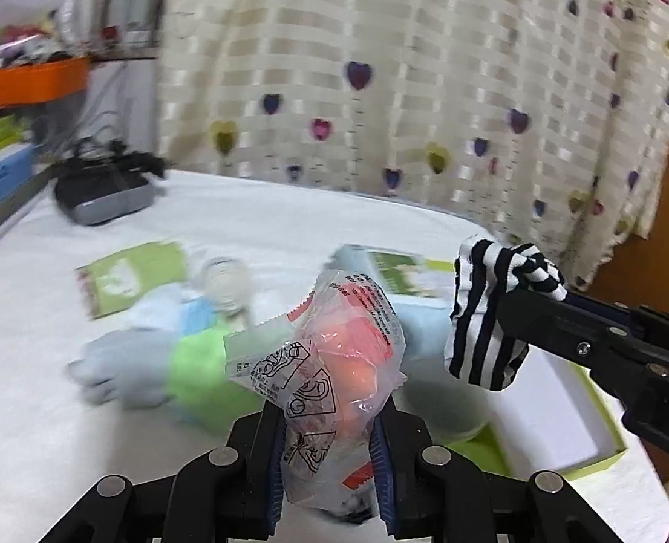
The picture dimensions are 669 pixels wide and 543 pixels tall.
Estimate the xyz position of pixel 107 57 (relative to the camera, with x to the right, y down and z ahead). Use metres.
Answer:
(-0.498, -0.487, 0.616)

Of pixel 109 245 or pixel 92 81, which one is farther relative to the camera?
pixel 92 81

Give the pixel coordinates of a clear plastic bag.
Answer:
(332, 357)

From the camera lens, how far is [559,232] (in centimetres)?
96.0

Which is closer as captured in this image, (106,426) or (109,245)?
(106,426)

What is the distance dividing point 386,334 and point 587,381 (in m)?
0.329

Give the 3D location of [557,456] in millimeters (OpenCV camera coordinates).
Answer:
(200, 161, 257)

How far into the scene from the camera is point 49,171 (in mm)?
486

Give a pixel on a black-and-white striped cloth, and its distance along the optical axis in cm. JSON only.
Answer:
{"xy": [483, 339], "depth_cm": 14.6}

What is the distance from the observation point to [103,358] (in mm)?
203

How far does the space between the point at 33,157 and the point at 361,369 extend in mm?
627

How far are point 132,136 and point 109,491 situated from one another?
2.703ft

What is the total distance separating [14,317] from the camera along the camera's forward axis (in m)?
0.253

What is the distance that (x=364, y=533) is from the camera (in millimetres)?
191

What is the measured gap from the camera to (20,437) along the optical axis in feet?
0.563

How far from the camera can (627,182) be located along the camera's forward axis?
0.770 m

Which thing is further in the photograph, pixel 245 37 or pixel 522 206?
pixel 522 206

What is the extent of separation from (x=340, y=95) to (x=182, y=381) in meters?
0.683

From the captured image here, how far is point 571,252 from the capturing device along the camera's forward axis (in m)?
0.992
